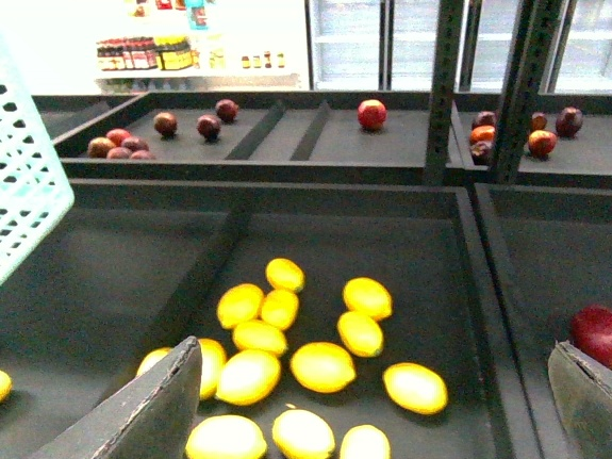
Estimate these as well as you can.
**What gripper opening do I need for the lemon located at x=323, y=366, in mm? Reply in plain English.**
The real-world width of the lemon located at x=323, y=366 is close to 86 millimeters.

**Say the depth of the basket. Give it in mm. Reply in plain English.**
Measured from the camera, the basket is 408 millimeters away.

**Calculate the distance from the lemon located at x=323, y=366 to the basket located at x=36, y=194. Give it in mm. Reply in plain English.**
The 3D distance between the lemon located at x=323, y=366 and the basket located at x=36, y=194 comes to 376 millimeters.

